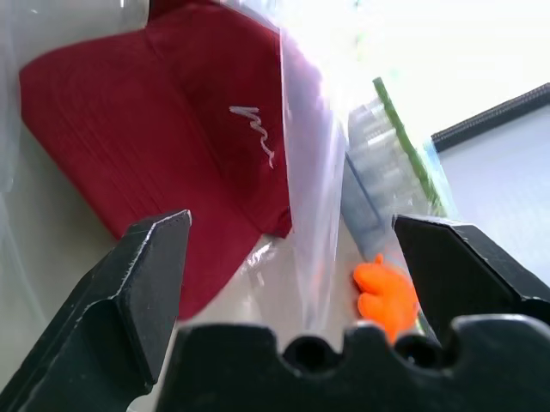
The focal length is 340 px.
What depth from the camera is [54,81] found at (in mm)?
153

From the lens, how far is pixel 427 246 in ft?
0.279

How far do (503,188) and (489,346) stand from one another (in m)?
0.737

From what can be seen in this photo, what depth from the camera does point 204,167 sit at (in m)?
0.200

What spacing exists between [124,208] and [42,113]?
5.4cm

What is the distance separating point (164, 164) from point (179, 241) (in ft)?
0.310

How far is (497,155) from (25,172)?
30.28 inches

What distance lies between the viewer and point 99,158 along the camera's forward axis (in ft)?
0.495

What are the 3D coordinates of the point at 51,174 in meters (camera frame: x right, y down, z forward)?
(-0.094, -0.014, 0.143)

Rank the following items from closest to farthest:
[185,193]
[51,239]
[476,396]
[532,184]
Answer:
[476,396]
[51,239]
[185,193]
[532,184]

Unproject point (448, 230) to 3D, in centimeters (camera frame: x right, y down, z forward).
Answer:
(4.0, 0.5, 7.6)

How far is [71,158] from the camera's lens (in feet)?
0.480

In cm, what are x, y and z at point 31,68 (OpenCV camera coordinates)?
(-10.9, -6.3, 15.2)

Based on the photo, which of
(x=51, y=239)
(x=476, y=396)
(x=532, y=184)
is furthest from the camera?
(x=532, y=184)

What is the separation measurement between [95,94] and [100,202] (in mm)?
55

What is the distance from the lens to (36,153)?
141mm

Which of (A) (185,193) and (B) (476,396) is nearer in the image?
(B) (476,396)

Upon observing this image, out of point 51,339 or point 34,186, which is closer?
point 51,339

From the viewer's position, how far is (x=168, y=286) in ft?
0.266

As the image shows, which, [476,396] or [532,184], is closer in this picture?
[476,396]

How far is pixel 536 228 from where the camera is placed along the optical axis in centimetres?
61.1

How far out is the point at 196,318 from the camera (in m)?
0.173

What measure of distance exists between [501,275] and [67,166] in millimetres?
159
